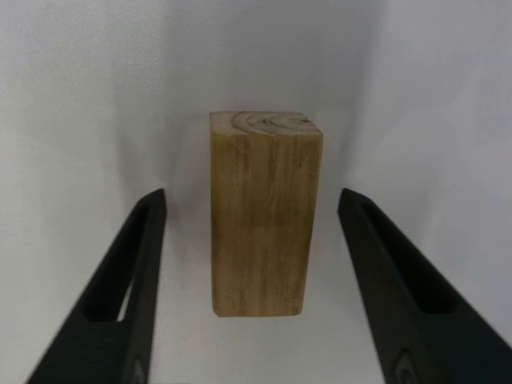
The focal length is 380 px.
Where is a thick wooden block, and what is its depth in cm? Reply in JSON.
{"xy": [265, 213], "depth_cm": 10.9}
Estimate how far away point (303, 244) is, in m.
0.11
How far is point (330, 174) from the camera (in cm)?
12.7
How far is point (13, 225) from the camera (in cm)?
12.9
